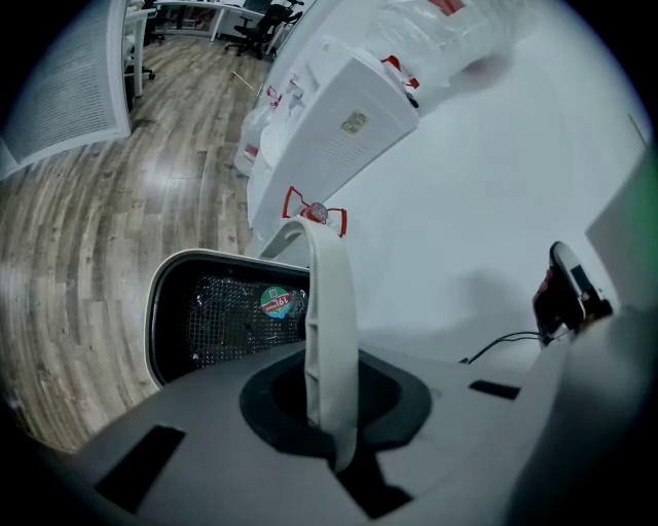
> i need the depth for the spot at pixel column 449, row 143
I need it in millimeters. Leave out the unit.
277
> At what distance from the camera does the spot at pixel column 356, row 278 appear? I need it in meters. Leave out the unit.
0.594
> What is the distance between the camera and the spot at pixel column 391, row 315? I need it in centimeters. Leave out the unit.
47.8
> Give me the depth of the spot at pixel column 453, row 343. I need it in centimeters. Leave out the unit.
31.8
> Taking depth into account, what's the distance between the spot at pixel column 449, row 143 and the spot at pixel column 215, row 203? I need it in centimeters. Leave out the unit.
103.1
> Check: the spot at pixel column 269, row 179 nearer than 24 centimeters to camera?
No
